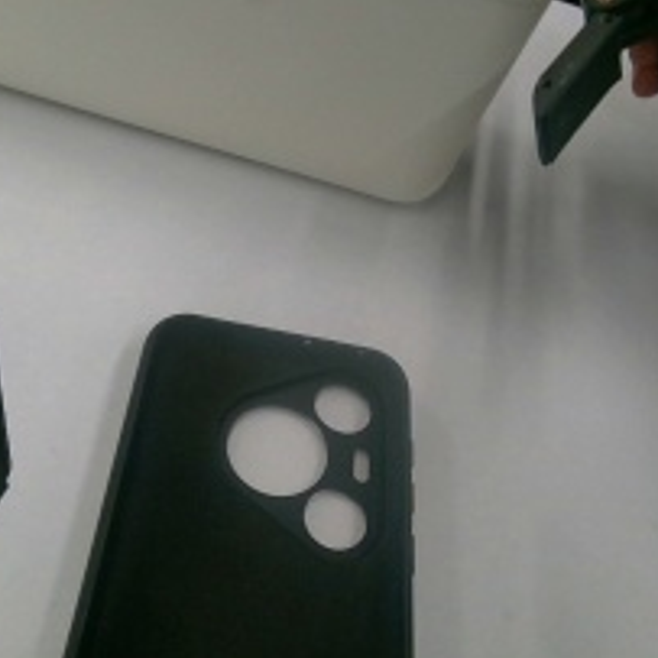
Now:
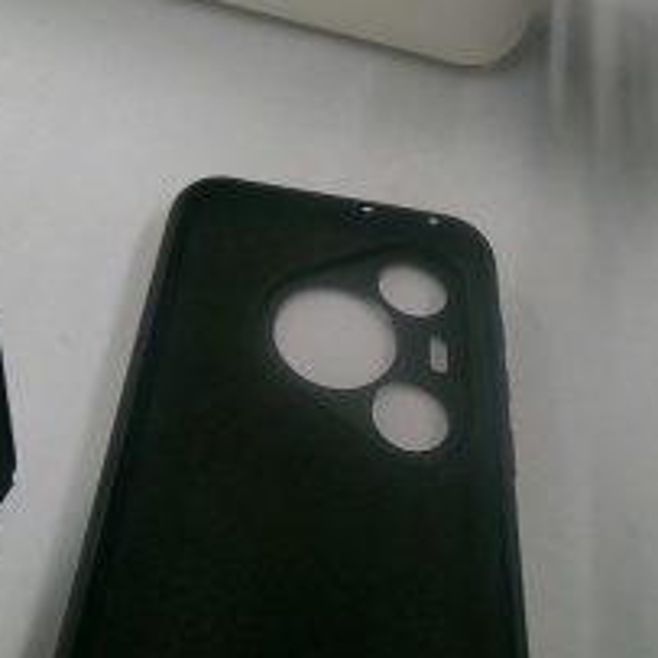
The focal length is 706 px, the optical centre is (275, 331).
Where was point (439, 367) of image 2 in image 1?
[361, 477]
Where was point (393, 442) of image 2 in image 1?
[320, 542]
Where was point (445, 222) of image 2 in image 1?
[370, 354]
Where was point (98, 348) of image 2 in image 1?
[83, 461]
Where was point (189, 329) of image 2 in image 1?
[157, 445]
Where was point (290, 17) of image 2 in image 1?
[249, 158]
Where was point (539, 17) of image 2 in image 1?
[465, 157]
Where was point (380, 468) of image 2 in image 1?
[309, 564]
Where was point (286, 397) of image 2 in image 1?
[235, 504]
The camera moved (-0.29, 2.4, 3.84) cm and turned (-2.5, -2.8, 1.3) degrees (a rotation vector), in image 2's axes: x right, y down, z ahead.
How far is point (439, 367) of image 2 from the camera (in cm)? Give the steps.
Same point in image 1: (361, 477)
Lens distortion: small
Without the rotation = (361, 477) rotated by (2.5, 2.8, -1.3) degrees = (398, 444)
Shift in y = 444 - 367 = 77 px
Pixels from centre = 444 - 331 = 113 px
Depth = (focal length * move down - pixels from centre * move ahead) / shift = (706 * 2.4 - 113 * 3.84) / 77 = (1694.4 - 433.92) / 77 = 1260.48 / 77 = 16.4 cm
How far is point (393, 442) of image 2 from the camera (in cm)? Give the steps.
Same point in image 1: (320, 542)
Lens distortion: small
Without the rotation = (320, 542) rotated by (2.5, 2.8, -1.3) degrees = (358, 508)
Shift in y = 508 - 442 = 66 px
Pixels from centre = 508 - 331 = 177 px
Depth = (focal length * move down - pixels from centre * move ahead) / shift = (706 * 2.4 - 177 * 3.84) / 66 = (1694.4 - 679.68) / 66 = 1014.72 / 66 = 15.4 cm
